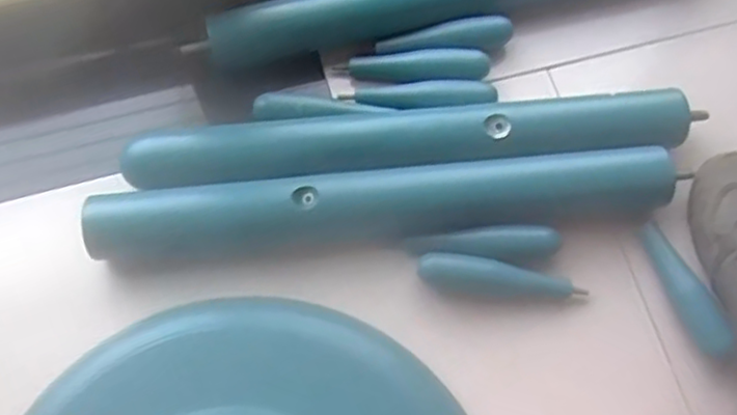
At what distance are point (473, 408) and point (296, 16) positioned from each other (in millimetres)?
377

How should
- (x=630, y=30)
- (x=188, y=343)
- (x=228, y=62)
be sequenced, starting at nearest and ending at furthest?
(x=188, y=343) < (x=228, y=62) < (x=630, y=30)

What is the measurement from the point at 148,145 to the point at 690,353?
47.7 cm

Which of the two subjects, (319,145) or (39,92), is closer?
(319,145)

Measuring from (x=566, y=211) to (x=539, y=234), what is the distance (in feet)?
0.10

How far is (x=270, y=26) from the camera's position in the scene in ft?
2.20

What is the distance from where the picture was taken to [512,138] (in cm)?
62.4

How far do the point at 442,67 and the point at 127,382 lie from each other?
37.8cm

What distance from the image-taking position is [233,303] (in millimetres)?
617

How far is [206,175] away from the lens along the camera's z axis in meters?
0.63

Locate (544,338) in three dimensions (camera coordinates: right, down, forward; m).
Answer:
(0.146, 0.109, 0.613)

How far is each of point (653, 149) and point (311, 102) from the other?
0.29 meters

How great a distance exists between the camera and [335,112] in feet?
2.13

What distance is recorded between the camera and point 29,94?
37.68 inches

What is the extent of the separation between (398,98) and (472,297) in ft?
0.63

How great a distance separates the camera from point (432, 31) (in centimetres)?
68.1

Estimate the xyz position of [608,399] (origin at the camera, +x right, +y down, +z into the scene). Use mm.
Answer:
(194, 156, 599)

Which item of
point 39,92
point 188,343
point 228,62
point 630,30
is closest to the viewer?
point 188,343

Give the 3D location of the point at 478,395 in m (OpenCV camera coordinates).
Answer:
(0.089, 0.153, 0.602)

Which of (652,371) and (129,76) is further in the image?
(129,76)

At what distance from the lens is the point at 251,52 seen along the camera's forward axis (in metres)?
0.67

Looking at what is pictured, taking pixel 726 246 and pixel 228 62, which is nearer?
pixel 726 246

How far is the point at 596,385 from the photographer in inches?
23.72
